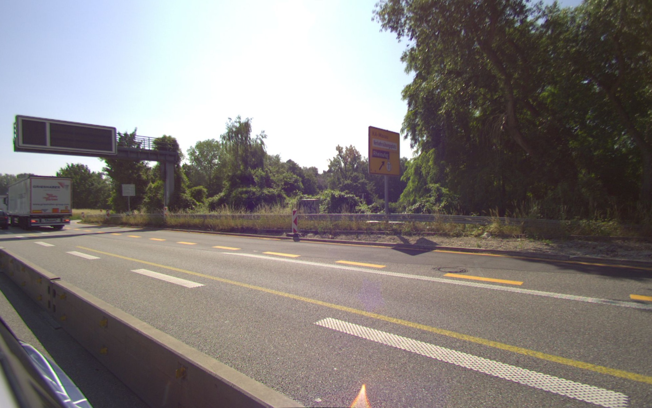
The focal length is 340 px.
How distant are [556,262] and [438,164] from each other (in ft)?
44.5

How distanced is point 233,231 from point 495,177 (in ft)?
47.9

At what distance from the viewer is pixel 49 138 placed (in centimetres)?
2217

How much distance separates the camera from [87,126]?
2376 cm

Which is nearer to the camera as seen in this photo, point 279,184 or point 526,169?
point 526,169

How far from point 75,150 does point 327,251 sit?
71.0 ft

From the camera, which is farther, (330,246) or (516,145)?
(516,145)

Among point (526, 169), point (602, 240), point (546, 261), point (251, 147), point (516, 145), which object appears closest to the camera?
point (546, 261)

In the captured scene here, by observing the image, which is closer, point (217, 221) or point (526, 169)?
point (526, 169)

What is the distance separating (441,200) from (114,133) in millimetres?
23289

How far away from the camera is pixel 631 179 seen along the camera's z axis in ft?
55.3

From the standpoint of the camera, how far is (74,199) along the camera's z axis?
1013 inches

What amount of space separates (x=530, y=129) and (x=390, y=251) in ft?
39.0

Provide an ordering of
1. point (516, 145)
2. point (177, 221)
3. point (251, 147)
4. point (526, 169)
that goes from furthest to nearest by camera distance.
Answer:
point (251, 147)
point (177, 221)
point (516, 145)
point (526, 169)

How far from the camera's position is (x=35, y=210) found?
24.0 metres

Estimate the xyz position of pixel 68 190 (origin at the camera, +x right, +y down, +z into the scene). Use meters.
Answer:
(-18.91, -0.90, 25.41)

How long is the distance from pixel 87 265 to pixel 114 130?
1944cm

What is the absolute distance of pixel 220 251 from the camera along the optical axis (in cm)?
1192

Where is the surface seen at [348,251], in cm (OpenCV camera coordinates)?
(92, 155, 1127)

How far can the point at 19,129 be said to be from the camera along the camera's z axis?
21068mm

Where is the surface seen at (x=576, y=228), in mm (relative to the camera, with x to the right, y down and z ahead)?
(8661, 841, 11463)

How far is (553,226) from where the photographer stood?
459 inches

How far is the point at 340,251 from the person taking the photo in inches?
430
